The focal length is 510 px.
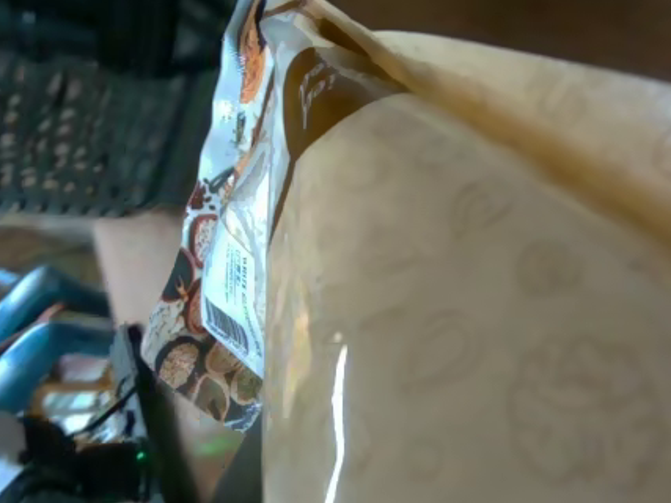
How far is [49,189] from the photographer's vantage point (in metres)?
0.536

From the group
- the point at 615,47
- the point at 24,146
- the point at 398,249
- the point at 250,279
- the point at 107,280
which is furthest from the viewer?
the point at 107,280

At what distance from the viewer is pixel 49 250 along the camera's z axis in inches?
82.47

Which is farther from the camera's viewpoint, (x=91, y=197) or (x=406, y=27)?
(x=91, y=197)

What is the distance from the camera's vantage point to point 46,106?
0.486 metres

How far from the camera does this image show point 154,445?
54.0cm

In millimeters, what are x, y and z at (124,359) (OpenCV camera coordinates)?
(-267, 136, 637)

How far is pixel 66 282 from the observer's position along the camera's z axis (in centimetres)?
172.1

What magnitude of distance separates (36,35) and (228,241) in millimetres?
278

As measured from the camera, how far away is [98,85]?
1.644ft

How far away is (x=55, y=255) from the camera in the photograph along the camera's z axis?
80.89 inches

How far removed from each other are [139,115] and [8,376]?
1.359m

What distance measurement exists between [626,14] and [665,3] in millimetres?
16

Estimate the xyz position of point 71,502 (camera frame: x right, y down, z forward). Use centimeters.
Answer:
(-24.8, 23.5, 47.0)

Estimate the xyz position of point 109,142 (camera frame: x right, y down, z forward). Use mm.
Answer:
(-245, -118, 540)

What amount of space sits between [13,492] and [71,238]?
1.983m

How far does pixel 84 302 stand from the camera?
173.6 cm

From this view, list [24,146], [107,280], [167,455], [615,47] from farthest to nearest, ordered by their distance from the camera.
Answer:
[107,280], [167,455], [24,146], [615,47]

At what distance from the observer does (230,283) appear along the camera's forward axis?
0.124 m

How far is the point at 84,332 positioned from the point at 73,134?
1272mm

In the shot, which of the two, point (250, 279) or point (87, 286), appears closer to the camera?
point (250, 279)

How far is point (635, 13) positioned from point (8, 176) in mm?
544

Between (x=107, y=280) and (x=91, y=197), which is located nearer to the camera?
(x=91, y=197)
